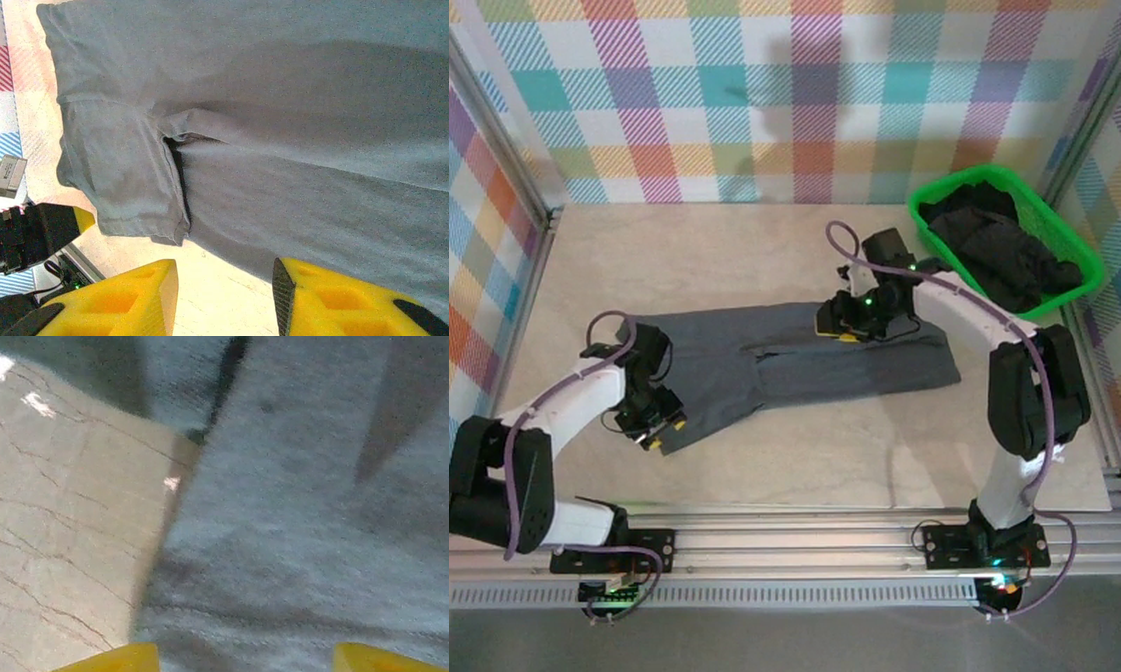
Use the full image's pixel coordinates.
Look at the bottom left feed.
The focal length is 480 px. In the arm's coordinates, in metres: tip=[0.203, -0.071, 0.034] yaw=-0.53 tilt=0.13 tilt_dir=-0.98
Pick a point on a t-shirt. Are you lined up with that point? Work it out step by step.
T-shirt: at (407, 438)
Going straight down, the gripper lands at: (234, 596)
Gap right in the picture ≈ 0.034 m
Gap up in the picture ≈ 0.039 m
Picture right, in the arm's axes = (cos(yaw), sin(yaw)) = (cos(-0.53), sin(-0.53)) = (0.863, -0.506)
Picture up, in the arm's axes = (-sin(yaw), cos(yaw)) = (0.506, 0.863)
Move = gap right × picture right + gap up × picture up = 0.034 × (0.863, -0.506) + 0.039 × (0.506, 0.863) = (0.049, 0.016) m
Goal = tip + move = (0.203, -0.071) + (0.049, 0.016) = (0.252, -0.055) m
Length of the move = √(0.049² + 0.016²) = 0.052 m
Lined up (within 0.02 m)? 0.052 ≥ 0.02, so no
